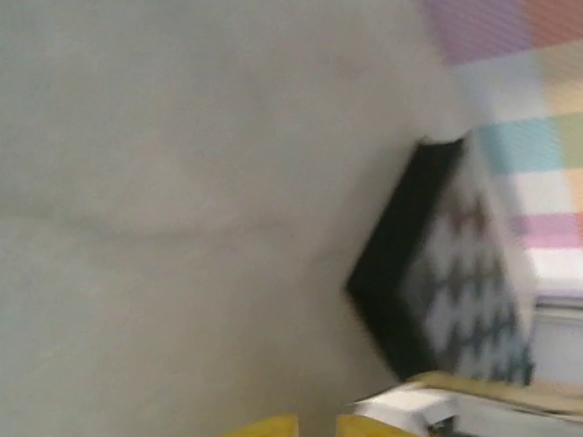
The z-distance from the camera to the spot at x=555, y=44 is 0.471 meters.
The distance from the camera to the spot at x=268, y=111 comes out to 0.310 meters.
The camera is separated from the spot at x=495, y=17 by 0.470 meters.
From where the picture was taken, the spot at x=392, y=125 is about 0.430 meters away.
